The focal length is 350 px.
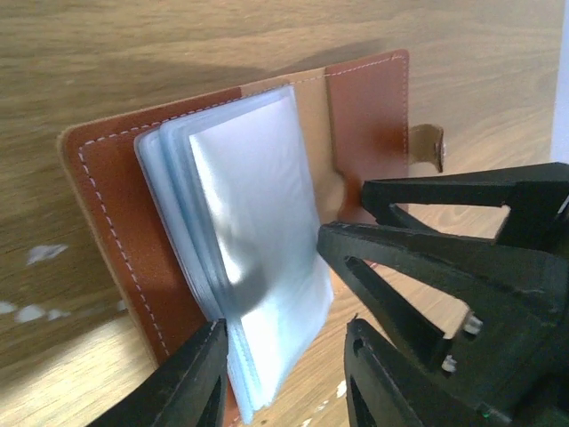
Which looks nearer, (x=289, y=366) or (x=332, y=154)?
(x=289, y=366)

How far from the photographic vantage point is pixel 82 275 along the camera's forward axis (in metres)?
0.10

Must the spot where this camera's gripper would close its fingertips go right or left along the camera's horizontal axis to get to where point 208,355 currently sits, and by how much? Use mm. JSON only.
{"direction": "left", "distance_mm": 18}

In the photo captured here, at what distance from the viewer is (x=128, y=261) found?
0.315 feet

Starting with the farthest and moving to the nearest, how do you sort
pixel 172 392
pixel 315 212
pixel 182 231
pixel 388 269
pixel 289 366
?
pixel 388 269
pixel 315 212
pixel 289 366
pixel 182 231
pixel 172 392

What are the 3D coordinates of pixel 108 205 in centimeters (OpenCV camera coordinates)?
(-4.6, -0.3, 9.1)

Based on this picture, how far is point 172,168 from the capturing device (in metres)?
0.09

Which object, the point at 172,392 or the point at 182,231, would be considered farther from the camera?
the point at 182,231

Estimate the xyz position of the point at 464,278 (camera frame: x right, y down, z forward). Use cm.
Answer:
(4.9, 1.7, 9.3)

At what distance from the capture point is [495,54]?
26.1 centimetres

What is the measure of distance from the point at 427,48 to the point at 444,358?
0.544 feet

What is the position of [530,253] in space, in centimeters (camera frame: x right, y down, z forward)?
(6.7, 1.0, 9.3)

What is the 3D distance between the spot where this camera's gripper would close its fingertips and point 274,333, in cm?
2.4

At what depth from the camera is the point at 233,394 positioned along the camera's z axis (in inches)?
4.75

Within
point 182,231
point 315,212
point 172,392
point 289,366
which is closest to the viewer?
point 172,392

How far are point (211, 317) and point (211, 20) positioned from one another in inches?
3.63

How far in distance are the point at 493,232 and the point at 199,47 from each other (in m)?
0.31

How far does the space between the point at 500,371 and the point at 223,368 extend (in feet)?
0.25

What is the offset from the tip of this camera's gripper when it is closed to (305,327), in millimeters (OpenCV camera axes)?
(7, 6, 31)

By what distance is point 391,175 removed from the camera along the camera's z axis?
18.1cm

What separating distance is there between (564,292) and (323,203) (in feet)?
0.29

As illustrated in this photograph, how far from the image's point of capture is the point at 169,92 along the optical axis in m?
0.10

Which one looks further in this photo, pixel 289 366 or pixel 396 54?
pixel 396 54

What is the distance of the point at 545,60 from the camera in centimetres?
34.6

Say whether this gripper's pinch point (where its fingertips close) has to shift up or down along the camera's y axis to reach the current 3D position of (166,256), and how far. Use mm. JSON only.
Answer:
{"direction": "up", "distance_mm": 23}

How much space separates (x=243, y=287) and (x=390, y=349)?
50 millimetres

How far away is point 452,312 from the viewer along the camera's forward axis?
281mm
